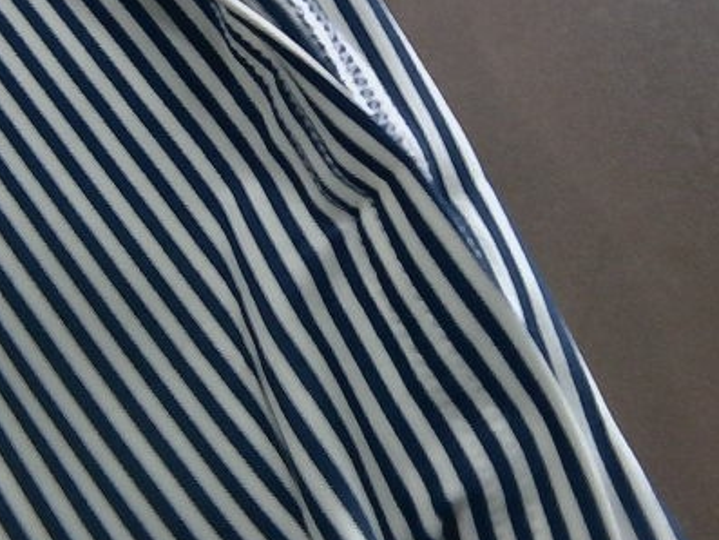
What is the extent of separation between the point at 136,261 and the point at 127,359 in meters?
0.02

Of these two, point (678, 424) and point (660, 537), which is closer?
point (660, 537)

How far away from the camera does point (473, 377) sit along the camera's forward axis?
153 mm

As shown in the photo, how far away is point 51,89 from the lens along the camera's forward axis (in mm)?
173

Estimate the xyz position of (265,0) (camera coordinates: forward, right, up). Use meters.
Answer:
(0.168, -0.019, 0.055)

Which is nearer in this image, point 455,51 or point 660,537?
point 660,537

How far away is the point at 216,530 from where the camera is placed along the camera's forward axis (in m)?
0.15

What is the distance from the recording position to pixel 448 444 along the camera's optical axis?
152mm

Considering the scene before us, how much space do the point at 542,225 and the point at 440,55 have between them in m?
0.04

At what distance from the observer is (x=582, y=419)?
0.15 m

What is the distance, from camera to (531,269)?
162 millimetres

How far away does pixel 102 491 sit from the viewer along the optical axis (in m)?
0.15

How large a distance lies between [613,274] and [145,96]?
0.10 meters

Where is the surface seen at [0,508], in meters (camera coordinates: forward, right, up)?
(0.152, -0.066, -0.044)

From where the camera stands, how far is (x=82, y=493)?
15.4 centimetres

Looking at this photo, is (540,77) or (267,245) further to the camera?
(540,77)

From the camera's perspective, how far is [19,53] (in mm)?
175

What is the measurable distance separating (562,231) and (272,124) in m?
0.07

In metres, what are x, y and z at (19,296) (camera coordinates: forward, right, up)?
(0.162, -0.067, -0.005)

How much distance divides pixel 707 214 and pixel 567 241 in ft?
0.10

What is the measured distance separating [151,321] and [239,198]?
0.03 meters
